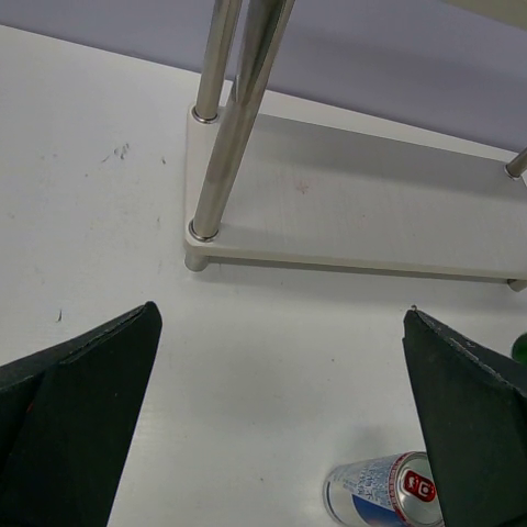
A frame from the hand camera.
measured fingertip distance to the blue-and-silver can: 22.4 cm.
